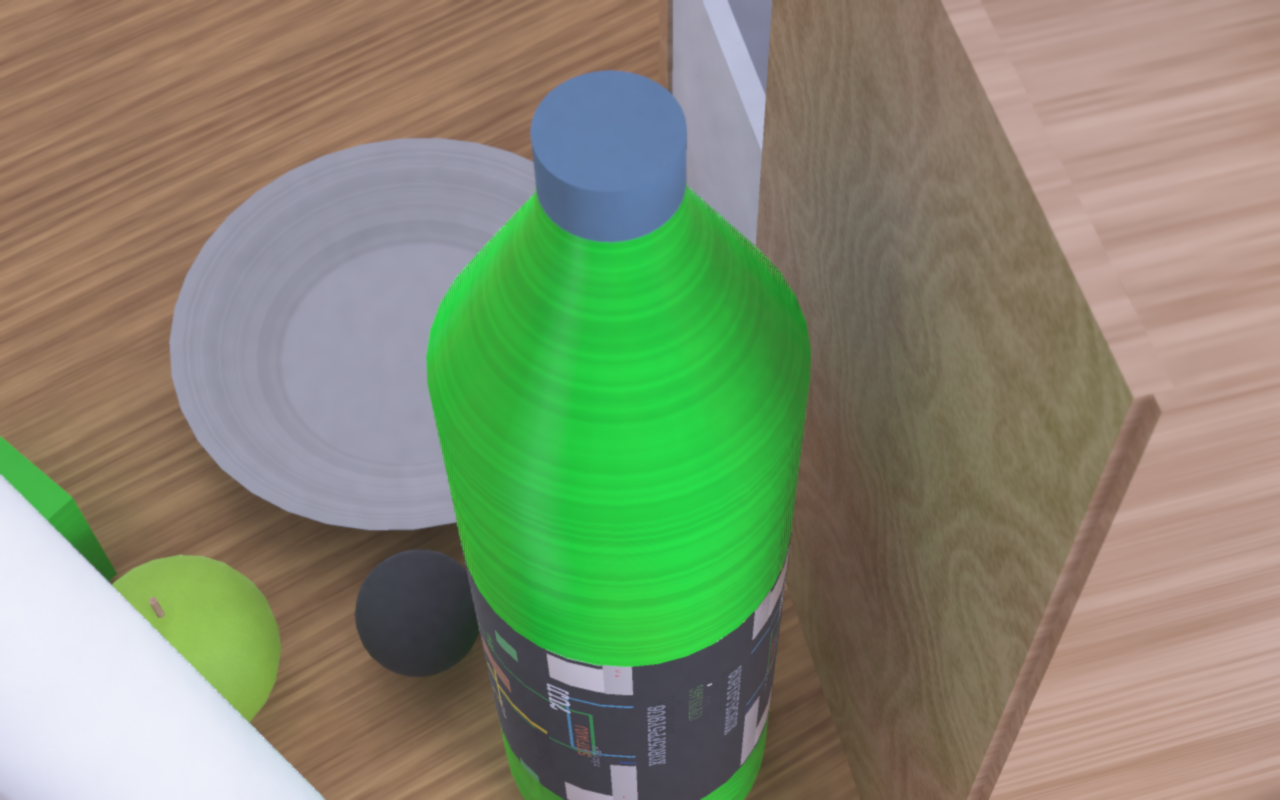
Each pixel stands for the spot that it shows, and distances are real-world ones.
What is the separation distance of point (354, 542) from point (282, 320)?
0.325 feet

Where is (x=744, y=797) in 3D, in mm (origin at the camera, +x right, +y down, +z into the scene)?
(34, 131, 599)

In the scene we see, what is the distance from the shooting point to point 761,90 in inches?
23.26

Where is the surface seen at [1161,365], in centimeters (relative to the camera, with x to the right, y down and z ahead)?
(8.6, -0.6, 30.0)

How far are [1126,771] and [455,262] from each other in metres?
0.347

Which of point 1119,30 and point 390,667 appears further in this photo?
point 390,667

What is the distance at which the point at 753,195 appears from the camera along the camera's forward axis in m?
0.605

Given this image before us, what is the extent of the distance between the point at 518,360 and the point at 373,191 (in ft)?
1.159

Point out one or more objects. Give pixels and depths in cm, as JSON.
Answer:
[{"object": "ball", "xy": [417, 613], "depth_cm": 59.2}]

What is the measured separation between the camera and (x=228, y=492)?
2.176 feet

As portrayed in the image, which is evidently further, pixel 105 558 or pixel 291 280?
pixel 291 280

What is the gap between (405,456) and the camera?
665 millimetres

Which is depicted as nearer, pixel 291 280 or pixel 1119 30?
pixel 1119 30

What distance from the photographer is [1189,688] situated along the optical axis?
0.423 metres

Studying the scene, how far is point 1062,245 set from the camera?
1.026 ft

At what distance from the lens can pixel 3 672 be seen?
0.953 feet

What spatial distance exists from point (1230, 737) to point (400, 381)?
0.337 m

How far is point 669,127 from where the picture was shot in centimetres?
34.8
